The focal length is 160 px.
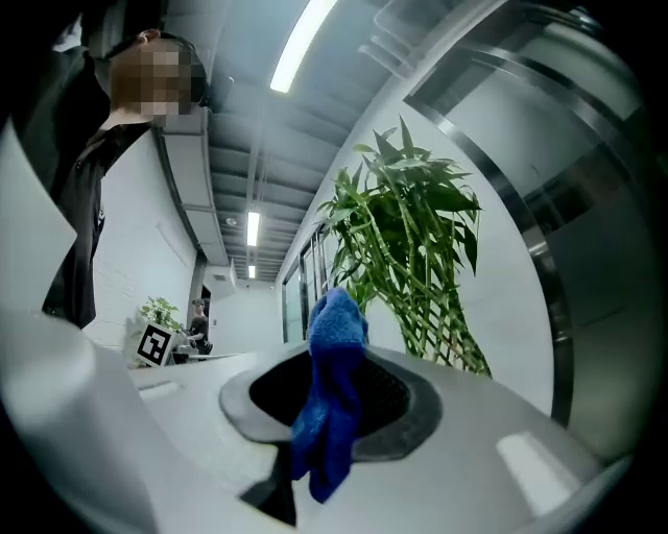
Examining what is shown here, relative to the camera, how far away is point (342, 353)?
0.077 metres

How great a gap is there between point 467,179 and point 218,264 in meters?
5.433

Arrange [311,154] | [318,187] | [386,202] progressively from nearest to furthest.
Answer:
[386,202], [311,154], [318,187]

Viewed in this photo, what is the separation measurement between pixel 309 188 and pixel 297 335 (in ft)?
9.771

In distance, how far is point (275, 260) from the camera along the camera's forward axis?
479.1cm

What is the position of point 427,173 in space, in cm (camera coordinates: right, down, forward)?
(27.1, -27.5, 38.6)

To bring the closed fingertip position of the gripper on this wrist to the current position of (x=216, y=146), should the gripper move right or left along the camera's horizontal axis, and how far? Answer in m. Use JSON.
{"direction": "left", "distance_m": 1.655}

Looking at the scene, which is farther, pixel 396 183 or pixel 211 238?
pixel 211 238

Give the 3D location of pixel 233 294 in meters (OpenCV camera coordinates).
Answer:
(-3.601, 0.991, 4.941)

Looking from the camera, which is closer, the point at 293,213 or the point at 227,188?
the point at 227,188

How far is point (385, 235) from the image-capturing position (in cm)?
53.1

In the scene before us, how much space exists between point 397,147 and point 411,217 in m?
1.028

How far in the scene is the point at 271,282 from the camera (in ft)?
16.796

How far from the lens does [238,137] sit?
1548 millimetres

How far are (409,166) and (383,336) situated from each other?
1042mm

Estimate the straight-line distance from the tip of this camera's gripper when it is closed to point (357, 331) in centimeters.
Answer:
3.4

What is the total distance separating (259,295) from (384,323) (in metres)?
5.240

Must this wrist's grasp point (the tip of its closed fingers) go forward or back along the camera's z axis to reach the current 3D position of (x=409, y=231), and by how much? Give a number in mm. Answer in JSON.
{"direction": "forward", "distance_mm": 305}

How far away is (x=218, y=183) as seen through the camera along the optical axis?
2.123 meters

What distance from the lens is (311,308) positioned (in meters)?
2.555

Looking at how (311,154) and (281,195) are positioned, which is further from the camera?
(281,195)

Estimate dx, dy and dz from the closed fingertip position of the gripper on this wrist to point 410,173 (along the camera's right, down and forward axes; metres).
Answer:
(0.230, -0.330, 0.295)

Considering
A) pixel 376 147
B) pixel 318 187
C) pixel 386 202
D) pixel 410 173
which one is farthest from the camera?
pixel 318 187

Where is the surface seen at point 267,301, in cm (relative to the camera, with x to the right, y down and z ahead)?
(-239.5, 125.3, 524.4)

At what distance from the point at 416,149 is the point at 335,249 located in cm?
154.3

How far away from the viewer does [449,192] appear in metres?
0.401

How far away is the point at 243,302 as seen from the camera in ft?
16.184
